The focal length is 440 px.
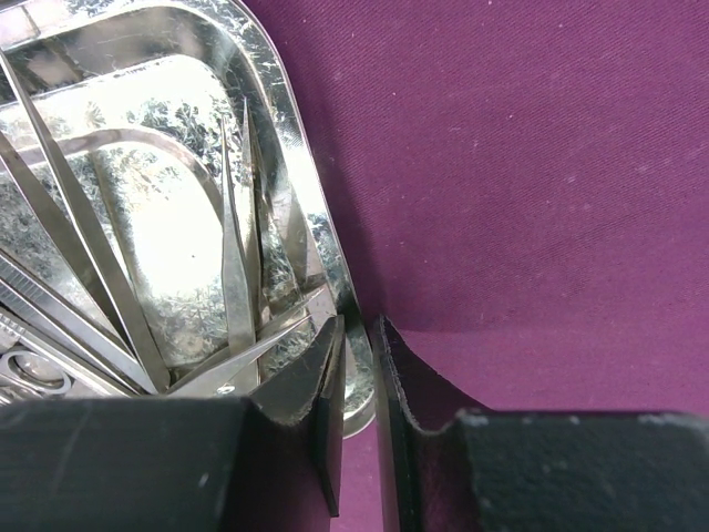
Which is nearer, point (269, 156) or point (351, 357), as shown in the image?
point (269, 156)

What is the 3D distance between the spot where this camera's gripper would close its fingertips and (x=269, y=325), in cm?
3.2

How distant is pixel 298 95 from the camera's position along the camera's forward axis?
0.380 ft

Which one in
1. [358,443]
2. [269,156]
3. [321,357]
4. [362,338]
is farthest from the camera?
[358,443]

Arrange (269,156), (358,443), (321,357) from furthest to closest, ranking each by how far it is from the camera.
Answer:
(358,443) > (269,156) > (321,357)

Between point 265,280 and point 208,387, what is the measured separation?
50 millimetres

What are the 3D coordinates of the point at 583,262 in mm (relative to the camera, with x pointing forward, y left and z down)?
(132, -67, -3)

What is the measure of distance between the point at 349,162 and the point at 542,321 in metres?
0.08

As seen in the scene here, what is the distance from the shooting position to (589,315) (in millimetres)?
142

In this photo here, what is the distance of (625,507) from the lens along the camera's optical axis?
0.095 feet

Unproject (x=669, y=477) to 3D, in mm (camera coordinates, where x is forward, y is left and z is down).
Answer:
(30, -21, 14)

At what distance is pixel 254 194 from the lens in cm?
12.7

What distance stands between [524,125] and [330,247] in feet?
0.20

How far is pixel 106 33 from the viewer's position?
0.354 ft

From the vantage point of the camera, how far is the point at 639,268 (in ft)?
0.43

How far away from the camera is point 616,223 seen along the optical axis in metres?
0.12

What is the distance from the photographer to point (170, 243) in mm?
141

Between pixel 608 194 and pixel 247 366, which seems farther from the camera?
pixel 247 366

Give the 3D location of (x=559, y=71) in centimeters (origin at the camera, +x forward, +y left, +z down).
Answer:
(10.5, -4.8, -4.9)

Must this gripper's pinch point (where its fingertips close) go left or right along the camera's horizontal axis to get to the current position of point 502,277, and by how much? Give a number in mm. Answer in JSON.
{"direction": "right", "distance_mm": 45}

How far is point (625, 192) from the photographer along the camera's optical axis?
0.390 ft

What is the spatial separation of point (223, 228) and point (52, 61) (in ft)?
0.20

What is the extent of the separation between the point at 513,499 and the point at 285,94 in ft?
0.34

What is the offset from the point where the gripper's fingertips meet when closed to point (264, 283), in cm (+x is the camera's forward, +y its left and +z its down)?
(-0.4, 3.2, -1.4)

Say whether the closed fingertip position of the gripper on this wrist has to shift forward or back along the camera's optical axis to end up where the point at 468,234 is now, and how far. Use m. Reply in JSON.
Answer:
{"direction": "back", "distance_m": 0.018}

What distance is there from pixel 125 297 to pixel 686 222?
0.585ft

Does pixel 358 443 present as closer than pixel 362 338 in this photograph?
No
